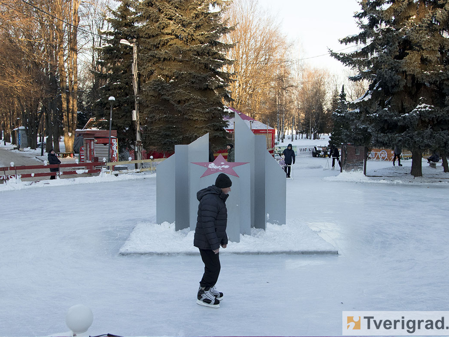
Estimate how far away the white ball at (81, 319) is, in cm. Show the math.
Edges: (79, 304), (79, 333)
Actual span ~ 20.8 cm
Span in pixels = 333 - 304 = 29 px
Focal length ~ 410 px
Depth = focal length * actual span / span in pixels = 410 * 20.8 / 29 = 294.1 cm
